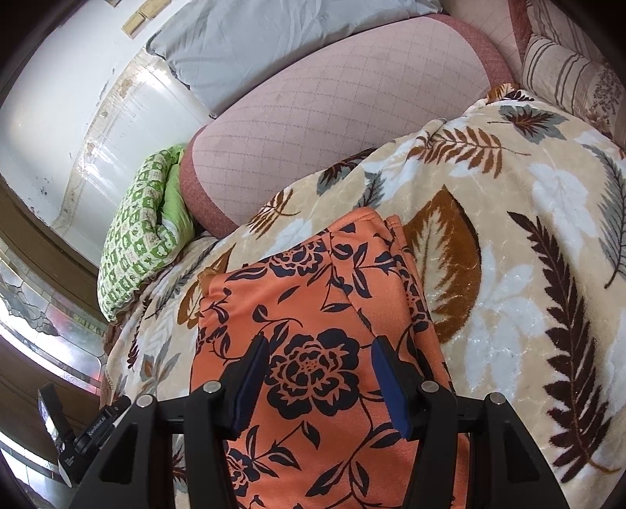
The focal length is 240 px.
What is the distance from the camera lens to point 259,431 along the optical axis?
0.472ft

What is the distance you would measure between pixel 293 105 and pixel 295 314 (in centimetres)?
36.6

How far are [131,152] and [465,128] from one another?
946 mm

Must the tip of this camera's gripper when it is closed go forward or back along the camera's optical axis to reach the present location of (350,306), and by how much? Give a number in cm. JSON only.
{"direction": "forward", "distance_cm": 3.9}

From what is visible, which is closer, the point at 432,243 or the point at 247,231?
the point at 432,243

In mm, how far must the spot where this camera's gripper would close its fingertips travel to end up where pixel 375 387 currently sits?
45

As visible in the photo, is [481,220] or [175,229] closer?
[481,220]

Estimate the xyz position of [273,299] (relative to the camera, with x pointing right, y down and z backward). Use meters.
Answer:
(-0.042, 0.022, -0.225)

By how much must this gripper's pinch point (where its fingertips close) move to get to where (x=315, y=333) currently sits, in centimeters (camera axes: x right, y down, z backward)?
(-0.2, 0.6, -4.4)

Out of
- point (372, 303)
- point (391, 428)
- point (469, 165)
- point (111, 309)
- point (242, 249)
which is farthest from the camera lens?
point (111, 309)

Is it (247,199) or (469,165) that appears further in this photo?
(247,199)

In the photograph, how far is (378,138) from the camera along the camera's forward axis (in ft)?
1.199

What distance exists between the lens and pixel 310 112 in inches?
13.68

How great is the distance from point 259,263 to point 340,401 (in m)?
0.167

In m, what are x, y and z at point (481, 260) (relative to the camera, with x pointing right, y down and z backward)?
(0.142, -0.013, -0.172)

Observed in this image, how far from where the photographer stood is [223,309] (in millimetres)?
258

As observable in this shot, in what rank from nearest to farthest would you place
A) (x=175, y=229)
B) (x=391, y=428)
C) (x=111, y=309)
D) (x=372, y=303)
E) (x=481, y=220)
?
1. (x=391, y=428)
2. (x=372, y=303)
3. (x=481, y=220)
4. (x=175, y=229)
5. (x=111, y=309)

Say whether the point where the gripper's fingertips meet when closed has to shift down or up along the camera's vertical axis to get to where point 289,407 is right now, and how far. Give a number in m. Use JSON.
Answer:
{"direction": "down", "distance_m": 0.055}

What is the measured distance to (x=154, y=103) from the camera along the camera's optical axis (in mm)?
462

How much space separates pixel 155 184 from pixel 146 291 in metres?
0.275

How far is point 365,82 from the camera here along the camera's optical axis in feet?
1.006

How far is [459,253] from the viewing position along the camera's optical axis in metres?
0.189

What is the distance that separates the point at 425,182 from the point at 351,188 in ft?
0.345

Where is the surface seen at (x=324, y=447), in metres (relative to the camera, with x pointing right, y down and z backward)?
(0.004, 0.104, -0.119)

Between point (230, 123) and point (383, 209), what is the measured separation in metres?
0.361

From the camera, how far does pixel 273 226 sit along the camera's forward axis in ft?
1.230

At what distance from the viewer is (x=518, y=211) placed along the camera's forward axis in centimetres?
16.4
